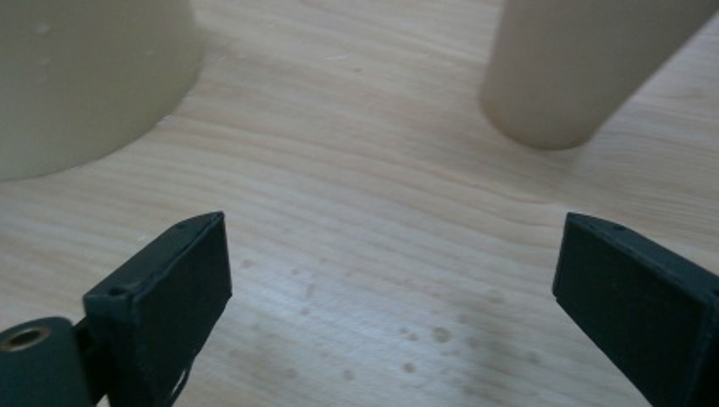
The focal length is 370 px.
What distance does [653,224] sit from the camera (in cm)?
14.0

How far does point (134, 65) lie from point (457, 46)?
0.15 metres

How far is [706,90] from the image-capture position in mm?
181

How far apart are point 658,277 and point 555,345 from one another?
0.208 feet

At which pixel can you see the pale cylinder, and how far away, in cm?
[575,68], 12.2 cm

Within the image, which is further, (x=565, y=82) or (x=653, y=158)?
(x=653, y=158)

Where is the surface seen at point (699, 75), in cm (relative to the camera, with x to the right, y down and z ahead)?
(17.4, -6.5, 18.7)

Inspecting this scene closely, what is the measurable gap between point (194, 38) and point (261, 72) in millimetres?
35

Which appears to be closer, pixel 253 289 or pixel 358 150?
pixel 253 289

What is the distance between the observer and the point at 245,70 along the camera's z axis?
0.18 m

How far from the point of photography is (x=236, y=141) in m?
0.16

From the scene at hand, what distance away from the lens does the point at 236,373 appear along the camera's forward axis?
11.1 cm

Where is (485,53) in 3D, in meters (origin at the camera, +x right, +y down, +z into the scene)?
(0.067, -0.079, 0.193)

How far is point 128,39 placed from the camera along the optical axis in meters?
0.14

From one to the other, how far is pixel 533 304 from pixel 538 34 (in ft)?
0.30

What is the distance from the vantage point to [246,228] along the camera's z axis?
13.7 centimetres

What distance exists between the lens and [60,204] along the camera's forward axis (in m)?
0.14
